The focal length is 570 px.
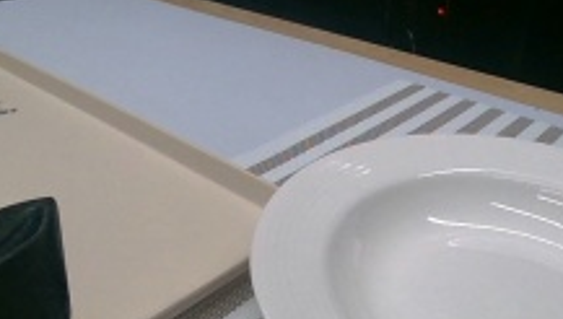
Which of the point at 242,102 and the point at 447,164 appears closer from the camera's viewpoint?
the point at 447,164

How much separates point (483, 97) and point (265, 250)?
306mm

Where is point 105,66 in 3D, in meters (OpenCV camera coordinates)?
(-0.154, -0.081, 0.496)

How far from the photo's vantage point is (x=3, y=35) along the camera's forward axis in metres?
0.564

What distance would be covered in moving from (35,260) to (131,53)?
475mm

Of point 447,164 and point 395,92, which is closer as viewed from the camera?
point 447,164

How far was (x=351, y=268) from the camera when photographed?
235mm

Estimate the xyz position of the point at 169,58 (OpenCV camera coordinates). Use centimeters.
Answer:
(-10.2, -9.2, 51.9)

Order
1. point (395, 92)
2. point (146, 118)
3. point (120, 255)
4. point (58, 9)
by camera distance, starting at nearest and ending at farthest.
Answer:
1. point (120, 255)
2. point (146, 118)
3. point (395, 92)
4. point (58, 9)

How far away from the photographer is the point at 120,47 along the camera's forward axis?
0.539 meters

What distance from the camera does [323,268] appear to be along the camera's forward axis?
0.218 m

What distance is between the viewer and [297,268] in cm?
21.2

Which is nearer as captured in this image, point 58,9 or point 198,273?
point 198,273

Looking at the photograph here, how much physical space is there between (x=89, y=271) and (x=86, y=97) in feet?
0.600

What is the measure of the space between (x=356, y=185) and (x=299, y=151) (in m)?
0.101

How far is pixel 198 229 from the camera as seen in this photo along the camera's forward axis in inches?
11.11

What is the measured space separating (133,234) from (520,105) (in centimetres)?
31.9

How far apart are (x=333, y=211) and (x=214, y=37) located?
368 mm

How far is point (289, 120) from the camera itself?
406 mm

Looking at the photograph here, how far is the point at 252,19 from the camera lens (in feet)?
2.288

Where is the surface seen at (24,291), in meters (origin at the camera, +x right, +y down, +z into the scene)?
(-0.034, 0.017, 0.073)

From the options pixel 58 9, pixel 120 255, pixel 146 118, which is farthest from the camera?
pixel 58 9

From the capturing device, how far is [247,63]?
0.511 meters
